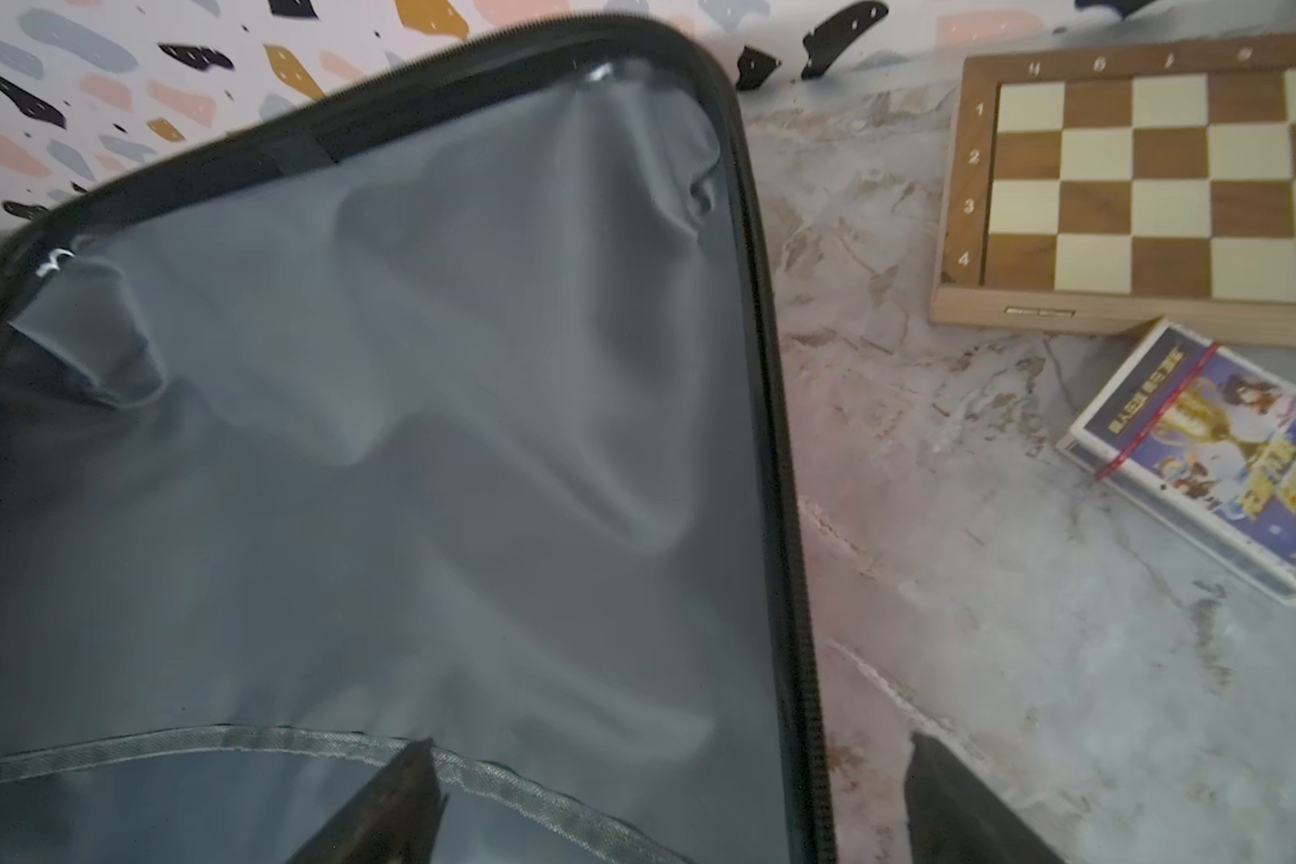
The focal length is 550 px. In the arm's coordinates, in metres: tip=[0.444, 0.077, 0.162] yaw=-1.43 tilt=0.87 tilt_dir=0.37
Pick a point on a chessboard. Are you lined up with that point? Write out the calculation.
Chessboard: at (1232, 186)
Spot straight below the gripper: (767, 725)
Offset right in the picture ≈ 0.194 m
Offset up in the picture ≈ 0.184 m
Picture right, in the arm's axes = (cos(yaw), sin(yaw)) = (cos(-1.43), sin(-1.43)) = (0.140, -0.990)
Picture up, in the arm's axes = (-sin(yaw), cos(yaw)) = (0.990, 0.140)
Move = offset right × picture right + offset up × picture up = 0.194 × (0.140, -0.990) + 0.184 × (0.990, 0.140) = (0.209, -0.166) m
New position = tip + move = (0.444, 0.077) + (0.209, -0.166) = (0.653, -0.089) m
Distance to move = √(0.209² + (-0.166)²) = 0.267 m
Lined up (within 0.02 m)? 0.267 ≥ 0.02, so no
